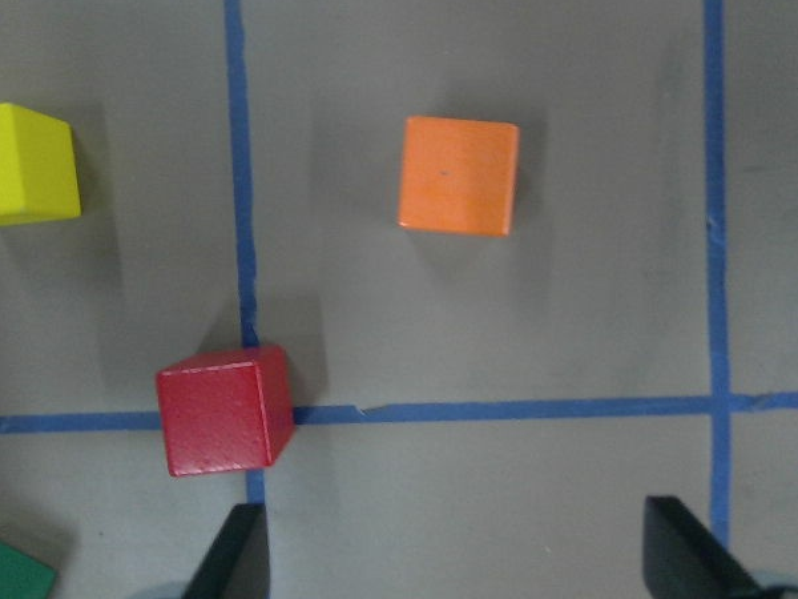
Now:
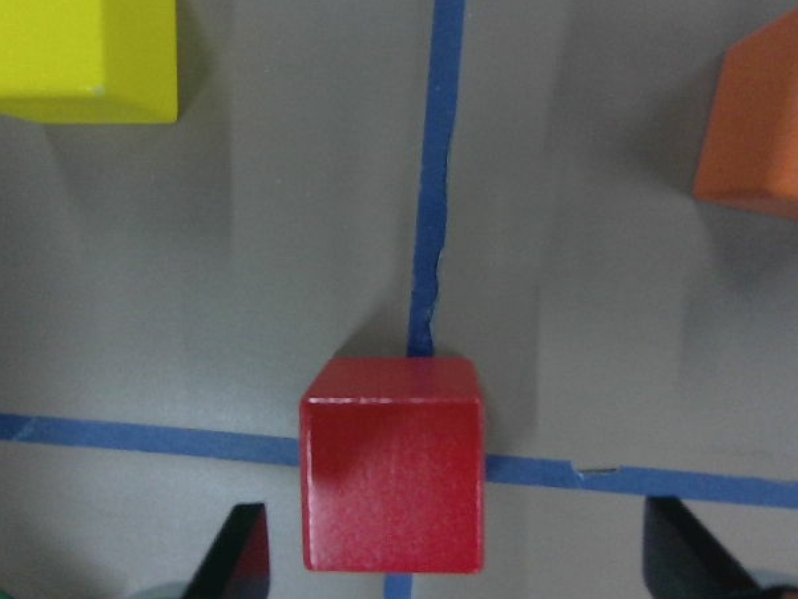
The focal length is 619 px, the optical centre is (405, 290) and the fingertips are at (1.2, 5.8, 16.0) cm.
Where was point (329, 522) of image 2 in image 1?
[176, 443]
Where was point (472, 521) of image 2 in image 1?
[261, 431]
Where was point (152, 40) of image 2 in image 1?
[56, 171]
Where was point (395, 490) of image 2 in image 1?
[213, 420]
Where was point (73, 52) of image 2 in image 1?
[6, 189]
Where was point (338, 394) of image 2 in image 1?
[178, 368]
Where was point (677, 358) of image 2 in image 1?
[412, 330]
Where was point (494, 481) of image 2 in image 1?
[306, 421]
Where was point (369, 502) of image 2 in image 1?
[199, 429]
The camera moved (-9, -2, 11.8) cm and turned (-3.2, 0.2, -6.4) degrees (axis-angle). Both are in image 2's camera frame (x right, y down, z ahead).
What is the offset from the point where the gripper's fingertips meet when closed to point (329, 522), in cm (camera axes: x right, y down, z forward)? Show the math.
Same point in image 1: (176, 443)
Lens distortion: small
With the camera's turn undone = (176, 443) rotated by (3.2, -0.2, 6.4) degrees = (162, 381)
Disparity in x = 162 − 329 = -167 px
Pixels from centre = 162 − 405 = -243 px
Depth = (focal length × move right − pixels from centre × move ahead) / disparity = (619 × (-9) − (-243) × 11.8) / (-167) = (-5571 − (-2867.4)) / (-167) = -2703.6 / (-167) = 16.2 cm
Right of the camera = (x − centre x) × depth / focal length = (329 − 405) × 16.2 / 619 = -2.0 cm
Down from the camera = (y − centre y) × depth / focal length = (522 − 290) × 16.2 / 619 = 6.1 cm
Offset = (right, down, depth) − fingertips = (-2.0, 6.1, 16.2) − (1.2, 5.8, 16.0) = (-3.2, 0.3, 0.2) cm
Between the fingers? maybe
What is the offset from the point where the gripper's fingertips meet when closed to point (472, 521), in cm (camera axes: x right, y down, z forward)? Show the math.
Same point in image 1: (261, 431)
Lens distortion: small
With the camera's turn undone = (261, 431) rotated by (3.2, -0.2, 6.4) degrees = (247, 378)
Disparity in x = 247 − 472 = -225 px
Pixels from centre = 247 − 405 = -158 px
Depth = (focal length × move right − pixels from centre × move ahead) / disparity = (619 × (-9) − (-158) × 11.8) / (-225) = (-5571 − (-1864.4)) / (-225) = -3706.6 / (-225) = 16.5 cm
Right of the camera = (x − centre x) × depth / focal length = (472 − 405) × 16.5 / 619 = 1.8 cm
Down from the camera = (y − centre y) × depth / focal length = (521 − 290) × 16.5 / 619 = 6.2 cm
Offset = (right, down, depth) − fingertips = (1.8, 6.2, 16.5) − (1.2, 5.8, 16.0) = (0.6, 0.4, 0.5) cm
Between the fingers? yes
